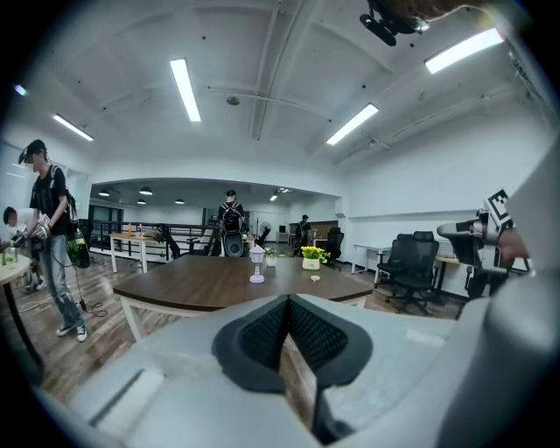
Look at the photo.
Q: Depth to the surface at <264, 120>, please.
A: about 2.46 metres
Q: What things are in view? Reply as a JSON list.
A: ["tables", "potted yellow flowers", "office chairs", "people", "backpack", "ceiling lights", "gripper jaws"]
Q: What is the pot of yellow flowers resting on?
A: The pot of yellow flowers is on the dark brown tabletop.
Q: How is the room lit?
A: Brightly, by white ceiling lights.
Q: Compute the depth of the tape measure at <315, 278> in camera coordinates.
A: about 0.68 metres
